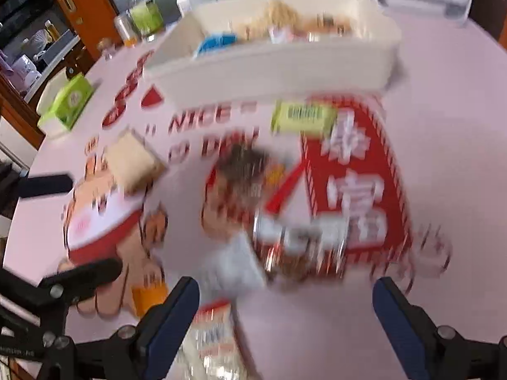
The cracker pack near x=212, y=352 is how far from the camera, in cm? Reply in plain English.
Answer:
The cracker pack near x=212, y=352 sits about 17.5 cm away.
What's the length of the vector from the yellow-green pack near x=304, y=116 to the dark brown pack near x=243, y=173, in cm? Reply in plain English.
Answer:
Roughly 9.4 cm in a straight line.
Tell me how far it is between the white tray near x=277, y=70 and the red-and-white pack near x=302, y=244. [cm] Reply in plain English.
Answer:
roughly 19.5 cm
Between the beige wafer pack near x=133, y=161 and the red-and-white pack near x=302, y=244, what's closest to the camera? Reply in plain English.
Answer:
The red-and-white pack, it seems.
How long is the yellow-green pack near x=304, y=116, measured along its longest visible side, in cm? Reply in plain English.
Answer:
My estimate is 7.0 cm.
